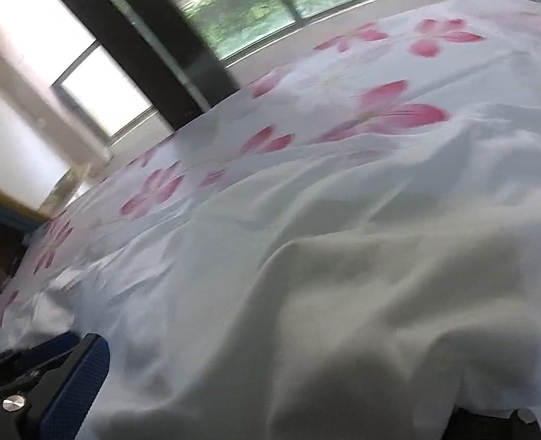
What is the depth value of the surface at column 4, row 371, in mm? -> 156 millimetres
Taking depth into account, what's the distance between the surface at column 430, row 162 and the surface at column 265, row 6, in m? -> 1.791 metres
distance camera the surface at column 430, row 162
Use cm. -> 14.9 centimetres
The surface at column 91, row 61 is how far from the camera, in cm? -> 156.6 centimetres
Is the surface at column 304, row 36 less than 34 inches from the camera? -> No
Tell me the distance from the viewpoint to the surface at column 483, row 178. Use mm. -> 129 millimetres
